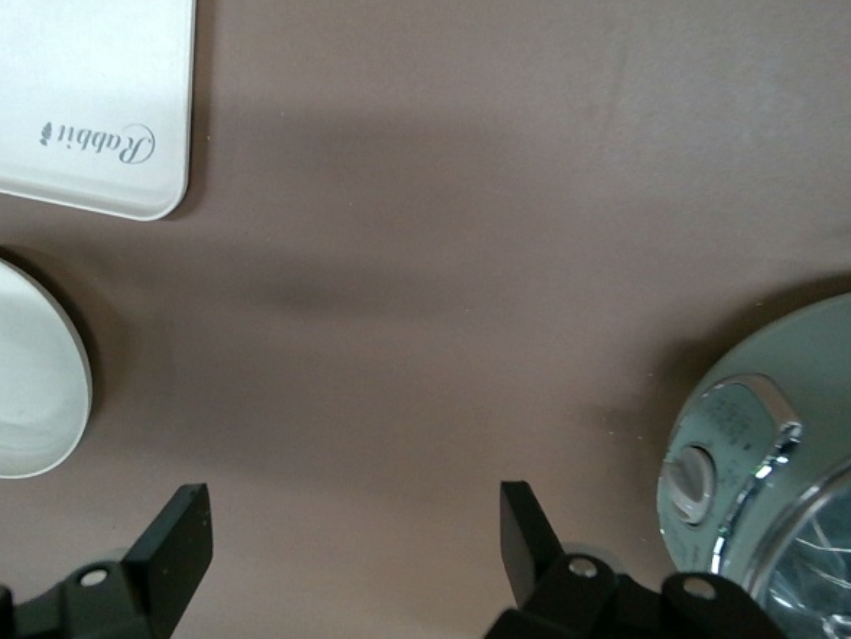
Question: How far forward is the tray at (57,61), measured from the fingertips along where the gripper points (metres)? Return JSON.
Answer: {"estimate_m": 0.231}

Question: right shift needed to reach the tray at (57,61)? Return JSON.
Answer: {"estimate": false}

